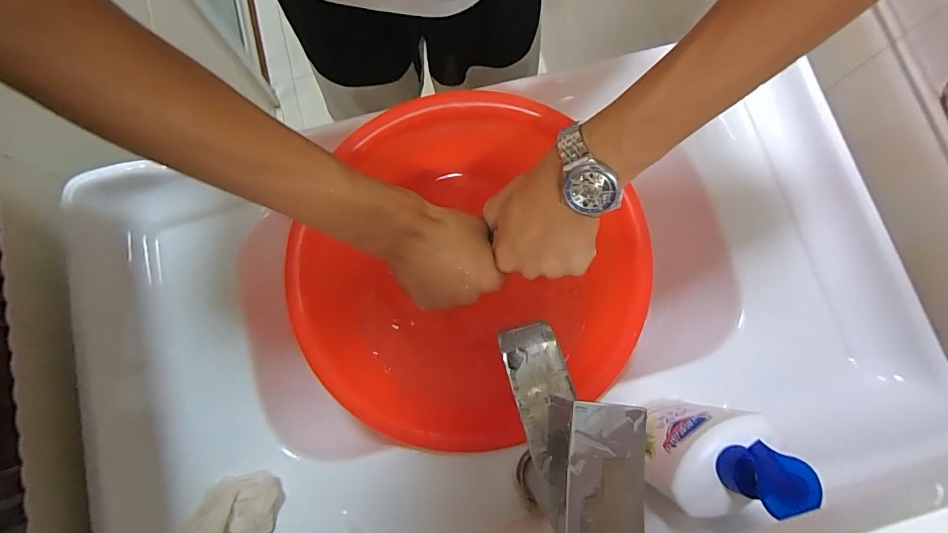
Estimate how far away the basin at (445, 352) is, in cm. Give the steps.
Opposite edges: (283, 272), (653, 272)
True size ≈ 36.5 cm
Size in pixels = 653 − 283 = 370 px
Focal length ≈ 430 px
Depth = focal length × true size ÷ size in pixels = 430 × 36.5 ÷ 370 = 42.4 cm
